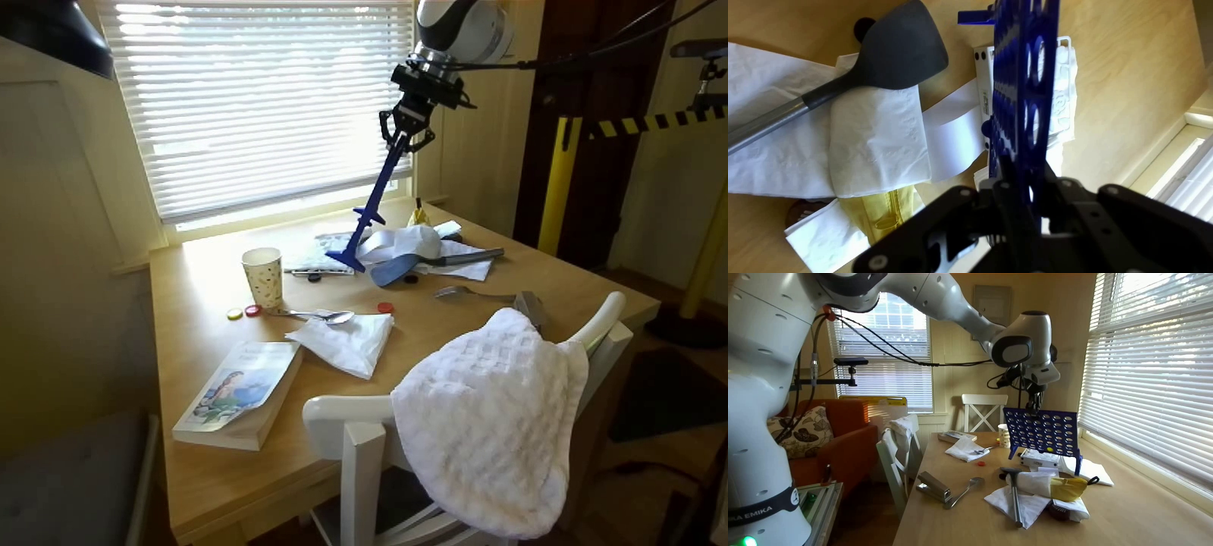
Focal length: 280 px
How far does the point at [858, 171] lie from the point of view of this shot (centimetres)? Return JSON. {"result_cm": 31.7}
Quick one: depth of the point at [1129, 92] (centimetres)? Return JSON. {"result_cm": 57.2}
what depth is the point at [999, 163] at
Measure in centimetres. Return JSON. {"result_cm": 15.7}
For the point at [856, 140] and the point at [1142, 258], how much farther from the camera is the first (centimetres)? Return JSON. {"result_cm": 24.2}
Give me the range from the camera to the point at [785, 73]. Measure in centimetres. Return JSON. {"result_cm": 30.6}
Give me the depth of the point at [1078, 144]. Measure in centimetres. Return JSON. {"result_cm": 55.1}
